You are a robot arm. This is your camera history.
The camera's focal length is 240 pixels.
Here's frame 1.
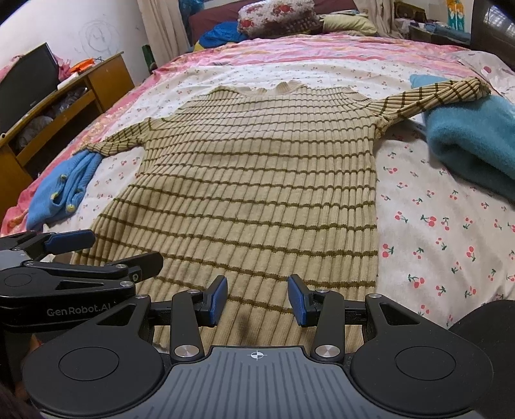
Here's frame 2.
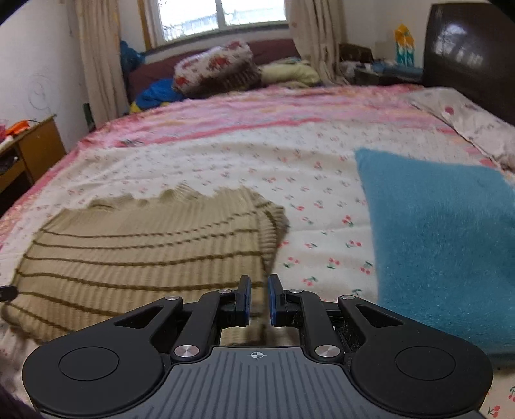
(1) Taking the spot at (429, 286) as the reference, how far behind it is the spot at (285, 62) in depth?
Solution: Relative to the spot at (429, 286), the spot at (285, 62) is further back by 128.0cm.
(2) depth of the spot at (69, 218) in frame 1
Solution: The distance between the lens and the spot at (69, 218) in frame 1 is 35.8cm.
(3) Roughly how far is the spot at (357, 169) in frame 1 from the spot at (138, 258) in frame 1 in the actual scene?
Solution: The distance separating the spot at (357, 169) in frame 1 and the spot at (138, 258) in frame 1 is roughly 24.0cm.
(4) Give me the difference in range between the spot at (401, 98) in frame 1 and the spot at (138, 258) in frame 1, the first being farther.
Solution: Relative to the spot at (138, 258) in frame 1, the spot at (401, 98) in frame 1 is further back by 12.4cm.
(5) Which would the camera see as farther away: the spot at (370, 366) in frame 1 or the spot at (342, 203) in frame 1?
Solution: Of the spot at (370, 366) in frame 1 and the spot at (342, 203) in frame 1, the more remote from the camera is the spot at (342, 203) in frame 1.
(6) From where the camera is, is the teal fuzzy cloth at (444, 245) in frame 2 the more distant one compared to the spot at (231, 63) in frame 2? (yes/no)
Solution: no
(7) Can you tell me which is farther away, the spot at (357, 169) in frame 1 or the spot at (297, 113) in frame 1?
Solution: As for the spot at (357, 169) in frame 1 and the spot at (297, 113) in frame 1, the farther away is the spot at (297, 113) in frame 1.
